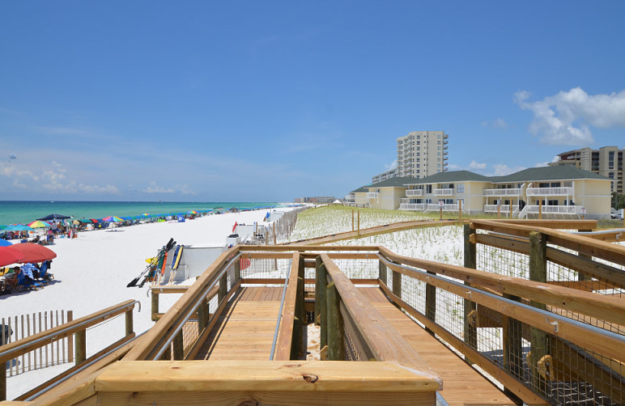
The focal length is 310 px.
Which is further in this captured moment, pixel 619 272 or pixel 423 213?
pixel 423 213

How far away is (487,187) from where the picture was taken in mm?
43298

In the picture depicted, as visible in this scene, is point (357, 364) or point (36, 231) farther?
point (36, 231)

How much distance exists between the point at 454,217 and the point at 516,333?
102ft

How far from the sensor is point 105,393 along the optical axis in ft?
3.82

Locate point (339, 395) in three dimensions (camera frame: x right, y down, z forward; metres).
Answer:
(0.10, 0.70, 1.13)

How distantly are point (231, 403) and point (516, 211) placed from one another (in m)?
42.6

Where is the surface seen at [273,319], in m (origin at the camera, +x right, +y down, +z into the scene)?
(-0.66, 1.94, 5.16)

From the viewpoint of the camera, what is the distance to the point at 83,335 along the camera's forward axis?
525 cm

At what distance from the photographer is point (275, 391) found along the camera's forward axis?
3.74ft

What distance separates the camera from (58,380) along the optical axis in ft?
14.6

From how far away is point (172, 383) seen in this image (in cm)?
112

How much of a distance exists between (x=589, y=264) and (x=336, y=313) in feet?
9.05

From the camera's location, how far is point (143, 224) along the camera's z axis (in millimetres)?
53902

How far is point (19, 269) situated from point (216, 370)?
17998 mm

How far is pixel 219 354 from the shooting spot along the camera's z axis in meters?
4.04

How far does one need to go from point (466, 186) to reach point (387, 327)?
150 ft

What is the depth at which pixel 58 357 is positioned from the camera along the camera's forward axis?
723 centimetres

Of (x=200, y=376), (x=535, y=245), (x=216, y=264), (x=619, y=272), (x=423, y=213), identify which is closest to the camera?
(x=200, y=376)

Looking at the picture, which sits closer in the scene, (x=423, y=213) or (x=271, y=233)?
(x=271, y=233)

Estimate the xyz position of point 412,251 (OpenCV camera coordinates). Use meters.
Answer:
(4.71, 2.33, 14.70)

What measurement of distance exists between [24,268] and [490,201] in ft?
156

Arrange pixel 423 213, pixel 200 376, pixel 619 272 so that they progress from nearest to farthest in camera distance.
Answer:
pixel 200 376 < pixel 619 272 < pixel 423 213
